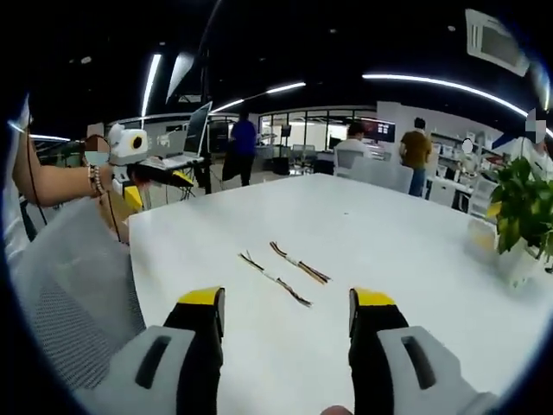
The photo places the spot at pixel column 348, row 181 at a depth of 109.3 cm.
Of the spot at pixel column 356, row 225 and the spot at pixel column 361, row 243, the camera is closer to the spot at pixel column 361, row 243.
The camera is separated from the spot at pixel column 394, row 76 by 247.0 cm.
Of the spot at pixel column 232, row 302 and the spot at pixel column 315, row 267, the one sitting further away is the spot at pixel column 315, row 267.
